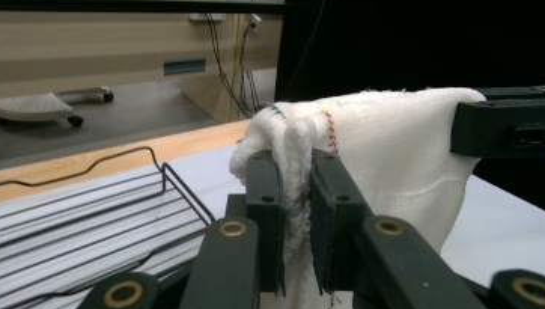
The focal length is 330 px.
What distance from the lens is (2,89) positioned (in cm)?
110.7

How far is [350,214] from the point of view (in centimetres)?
7.4

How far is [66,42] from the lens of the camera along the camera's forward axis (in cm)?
117.2

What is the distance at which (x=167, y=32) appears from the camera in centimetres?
138.8

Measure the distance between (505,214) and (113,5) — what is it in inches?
40.48

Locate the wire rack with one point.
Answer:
(65, 210)

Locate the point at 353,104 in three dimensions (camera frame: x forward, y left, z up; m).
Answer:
(0.113, -0.027, 0.017)

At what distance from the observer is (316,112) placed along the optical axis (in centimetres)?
10.3

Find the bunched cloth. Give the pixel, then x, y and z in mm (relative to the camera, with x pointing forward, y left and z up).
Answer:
(389, 151), at (121, -42, 1)

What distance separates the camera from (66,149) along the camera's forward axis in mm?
1442

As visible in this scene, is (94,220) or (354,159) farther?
(94,220)

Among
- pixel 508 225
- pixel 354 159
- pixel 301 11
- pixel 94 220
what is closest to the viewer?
pixel 354 159

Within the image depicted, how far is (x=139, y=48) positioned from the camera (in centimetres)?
134.9

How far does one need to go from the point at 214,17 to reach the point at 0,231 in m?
1.370

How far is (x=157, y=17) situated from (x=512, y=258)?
4.560ft

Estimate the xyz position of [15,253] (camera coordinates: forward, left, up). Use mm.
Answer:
(280, 231, -90)

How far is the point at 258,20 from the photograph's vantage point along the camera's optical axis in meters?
1.586

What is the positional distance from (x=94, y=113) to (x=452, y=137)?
1.956 meters

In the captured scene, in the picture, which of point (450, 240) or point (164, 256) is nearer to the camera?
point (164, 256)
